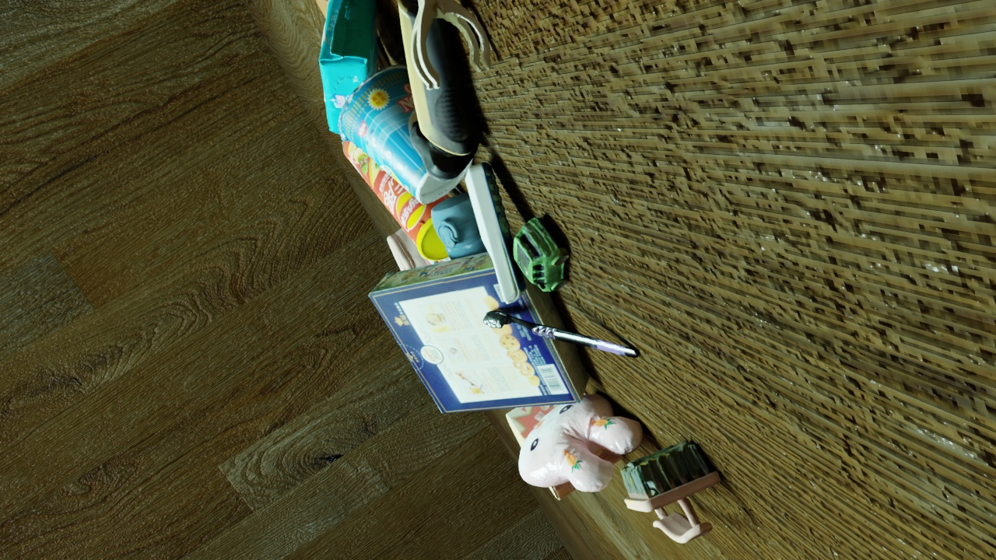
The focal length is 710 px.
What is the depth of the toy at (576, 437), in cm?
73.0
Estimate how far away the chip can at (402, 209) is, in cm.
88.7
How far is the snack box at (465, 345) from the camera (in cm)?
76.1
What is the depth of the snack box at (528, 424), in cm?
84.9
